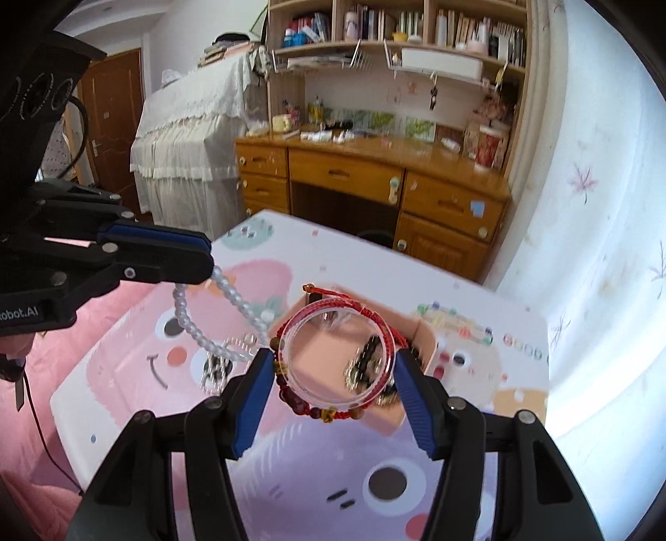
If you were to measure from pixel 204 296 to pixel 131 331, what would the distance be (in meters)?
0.148

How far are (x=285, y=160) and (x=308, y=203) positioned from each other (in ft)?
0.862

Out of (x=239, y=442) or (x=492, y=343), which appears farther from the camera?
(x=492, y=343)

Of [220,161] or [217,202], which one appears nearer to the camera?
[220,161]

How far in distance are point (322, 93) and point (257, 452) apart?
1.574m

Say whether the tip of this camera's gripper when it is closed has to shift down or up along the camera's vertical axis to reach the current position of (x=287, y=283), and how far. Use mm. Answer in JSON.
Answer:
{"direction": "up", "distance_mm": 42}

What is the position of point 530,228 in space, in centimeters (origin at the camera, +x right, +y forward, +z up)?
(36.4, 36.2, 10.7)

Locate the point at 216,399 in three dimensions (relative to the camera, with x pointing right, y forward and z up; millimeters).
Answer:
(-40, 74, -39)

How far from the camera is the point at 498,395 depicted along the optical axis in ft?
0.857

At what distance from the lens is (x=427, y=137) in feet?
3.426

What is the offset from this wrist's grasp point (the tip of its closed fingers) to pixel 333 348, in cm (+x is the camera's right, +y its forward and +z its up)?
(-0.2, 18.9, -4.2)

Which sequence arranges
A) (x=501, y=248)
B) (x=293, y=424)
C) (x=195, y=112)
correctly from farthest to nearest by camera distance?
(x=195, y=112), (x=501, y=248), (x=293, y=424)

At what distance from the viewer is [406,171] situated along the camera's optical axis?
73.0 centimetres

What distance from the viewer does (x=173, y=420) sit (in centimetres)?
6.6

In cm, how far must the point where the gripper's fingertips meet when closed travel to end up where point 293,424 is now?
17.0

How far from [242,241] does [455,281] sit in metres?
0.418

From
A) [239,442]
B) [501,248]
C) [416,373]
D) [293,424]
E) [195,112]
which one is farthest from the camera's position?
[195,112]

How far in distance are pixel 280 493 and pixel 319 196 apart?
3.957ft

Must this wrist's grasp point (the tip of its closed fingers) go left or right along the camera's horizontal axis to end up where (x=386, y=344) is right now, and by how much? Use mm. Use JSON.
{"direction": "right", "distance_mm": 25}

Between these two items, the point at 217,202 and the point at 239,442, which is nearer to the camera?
the point at 239,442

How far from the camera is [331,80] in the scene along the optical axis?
1.067 m

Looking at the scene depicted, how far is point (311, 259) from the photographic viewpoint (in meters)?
0.450

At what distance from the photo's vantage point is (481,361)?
30.2 centimetres

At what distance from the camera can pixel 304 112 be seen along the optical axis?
4.027ft

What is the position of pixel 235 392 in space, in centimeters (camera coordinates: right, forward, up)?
(-3.5, 8.1, -3.8)

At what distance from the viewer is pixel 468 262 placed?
0.795 metres

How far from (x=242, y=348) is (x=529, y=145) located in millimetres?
865
